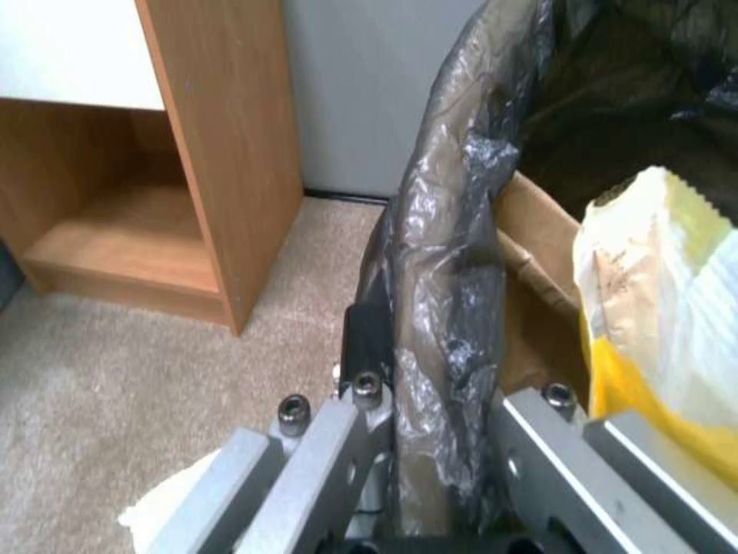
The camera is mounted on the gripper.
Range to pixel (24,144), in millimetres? I'd estimate 525mm.
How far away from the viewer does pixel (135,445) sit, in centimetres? Approximately 43.8cm.
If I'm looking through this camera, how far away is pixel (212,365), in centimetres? 49.6cm from the camera.
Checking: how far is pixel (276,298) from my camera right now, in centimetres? It's 56.6cm away.
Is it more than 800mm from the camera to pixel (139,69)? no
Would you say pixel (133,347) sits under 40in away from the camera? yes
